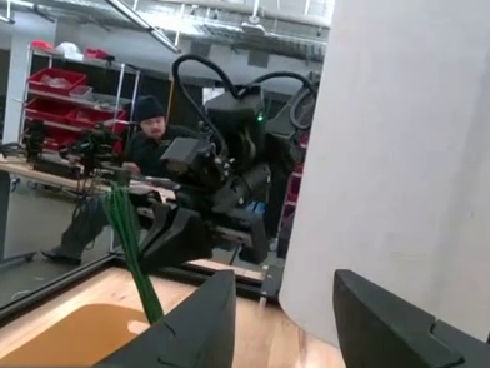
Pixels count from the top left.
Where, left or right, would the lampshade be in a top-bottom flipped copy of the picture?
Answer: right
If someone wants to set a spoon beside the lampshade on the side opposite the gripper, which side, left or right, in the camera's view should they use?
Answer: right
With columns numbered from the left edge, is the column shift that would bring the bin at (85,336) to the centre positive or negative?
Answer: positive
